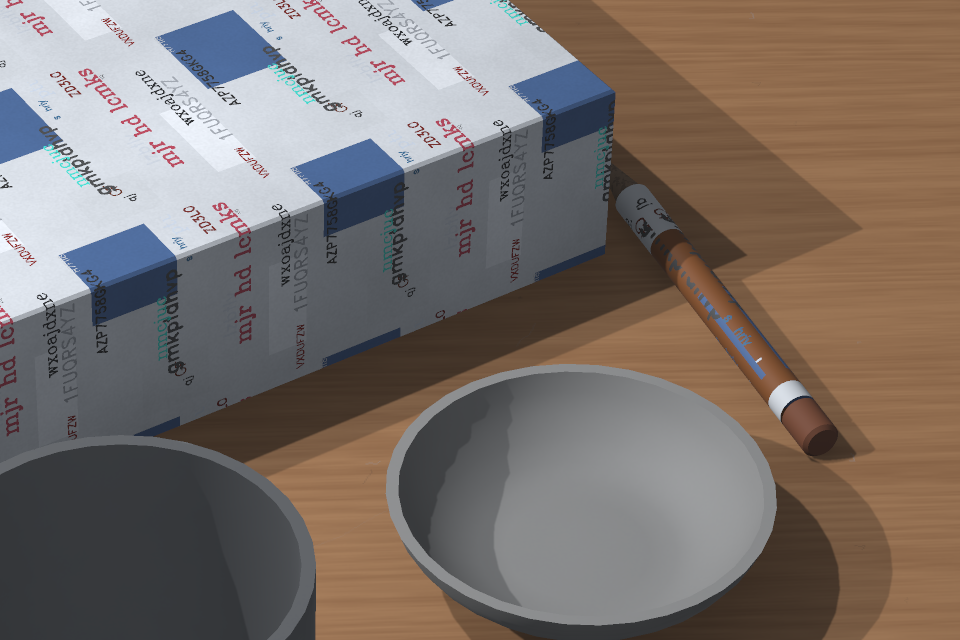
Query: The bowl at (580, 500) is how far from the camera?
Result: 97.7cm.
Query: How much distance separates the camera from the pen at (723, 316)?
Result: 102.6cm.
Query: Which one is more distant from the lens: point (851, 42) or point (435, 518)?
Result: Point (851, 42).
